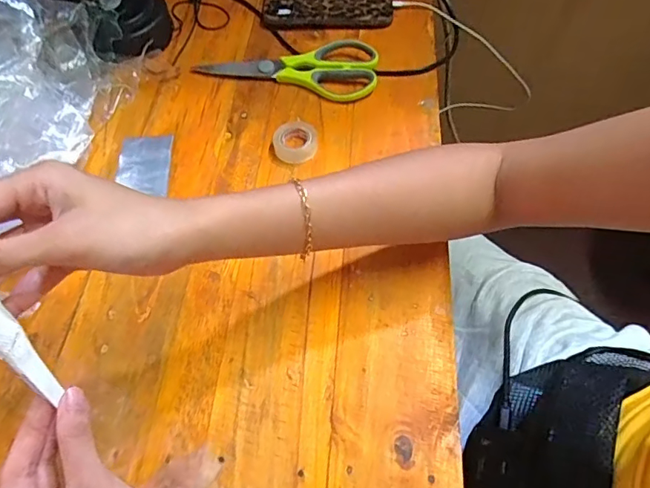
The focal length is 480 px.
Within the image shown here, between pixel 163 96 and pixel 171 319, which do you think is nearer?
pixel 171 319

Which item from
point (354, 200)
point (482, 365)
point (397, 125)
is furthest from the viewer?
point (482, 365)

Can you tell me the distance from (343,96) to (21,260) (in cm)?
35.8

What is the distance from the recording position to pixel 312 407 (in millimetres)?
345

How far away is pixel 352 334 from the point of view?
0.371m

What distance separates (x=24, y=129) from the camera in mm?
401

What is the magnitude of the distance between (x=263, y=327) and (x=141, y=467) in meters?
0.126

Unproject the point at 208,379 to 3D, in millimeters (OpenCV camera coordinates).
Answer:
(-87, 101, 359)

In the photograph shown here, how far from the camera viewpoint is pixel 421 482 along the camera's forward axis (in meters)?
0.317

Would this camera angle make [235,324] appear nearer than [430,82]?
Yes

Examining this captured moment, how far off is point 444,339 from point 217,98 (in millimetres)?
337

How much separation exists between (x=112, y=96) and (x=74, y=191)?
302mm

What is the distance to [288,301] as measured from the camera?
0.387 metres

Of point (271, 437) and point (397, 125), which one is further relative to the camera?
point (397, 125)

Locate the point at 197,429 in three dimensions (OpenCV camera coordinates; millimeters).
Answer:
(-90, 131, 341)

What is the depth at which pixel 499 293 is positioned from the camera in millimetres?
573

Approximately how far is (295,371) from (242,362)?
41 millimetres

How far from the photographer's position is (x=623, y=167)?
0.259m

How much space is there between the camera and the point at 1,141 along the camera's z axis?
1.285 ft

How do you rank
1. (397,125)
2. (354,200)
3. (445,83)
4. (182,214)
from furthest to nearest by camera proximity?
(445,83)
(397,125)
(354,200)
(182,214)

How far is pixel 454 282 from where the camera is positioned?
0.610 meters

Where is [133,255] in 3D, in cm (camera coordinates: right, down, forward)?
(-10.1, 0.6, 25.3)
